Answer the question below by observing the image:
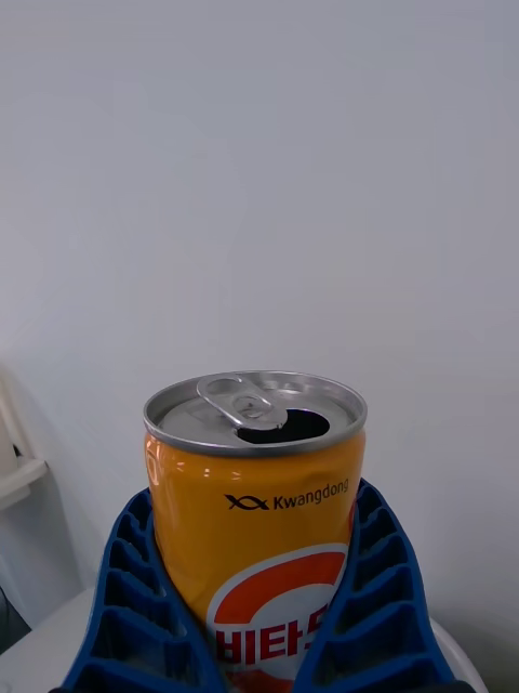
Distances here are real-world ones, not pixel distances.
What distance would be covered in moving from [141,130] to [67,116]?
11.5cm

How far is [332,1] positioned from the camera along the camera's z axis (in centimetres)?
22.7

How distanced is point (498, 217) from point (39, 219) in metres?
0.494

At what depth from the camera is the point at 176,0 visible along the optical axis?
29.3cm

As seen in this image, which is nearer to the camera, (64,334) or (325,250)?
(325,250)

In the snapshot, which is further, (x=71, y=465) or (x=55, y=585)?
(x=55, y=585)

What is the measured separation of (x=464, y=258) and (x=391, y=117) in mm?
85

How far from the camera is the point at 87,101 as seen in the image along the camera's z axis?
386 millimetres

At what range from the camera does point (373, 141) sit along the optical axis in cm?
23.6

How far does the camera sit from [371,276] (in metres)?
0.262

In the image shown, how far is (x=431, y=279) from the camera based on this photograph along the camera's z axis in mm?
242

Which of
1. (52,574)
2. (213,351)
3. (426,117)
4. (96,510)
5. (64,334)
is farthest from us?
(52,574)

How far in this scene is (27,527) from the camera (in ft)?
3.154

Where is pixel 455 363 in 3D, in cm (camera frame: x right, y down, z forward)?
(11.8, 0.9, 25.2)

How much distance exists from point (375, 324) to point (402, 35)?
15.5 centimetres

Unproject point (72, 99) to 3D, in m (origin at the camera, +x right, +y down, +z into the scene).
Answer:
(-0.175, -0.235, 0.398)

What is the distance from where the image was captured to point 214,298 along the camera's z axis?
0.356 meters

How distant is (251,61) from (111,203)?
0.660ft

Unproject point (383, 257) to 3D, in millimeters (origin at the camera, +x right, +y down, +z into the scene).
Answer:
(75, -54, 253)

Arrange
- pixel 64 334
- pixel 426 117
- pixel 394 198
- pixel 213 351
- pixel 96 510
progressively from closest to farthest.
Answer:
pixel 426 117 → pixel 394 198 → pixel 213 351 → pixel 64 334 → pixel 96 510

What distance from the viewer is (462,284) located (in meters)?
0.235

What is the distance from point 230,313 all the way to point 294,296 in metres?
0.068

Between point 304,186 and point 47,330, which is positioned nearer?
point 304,186
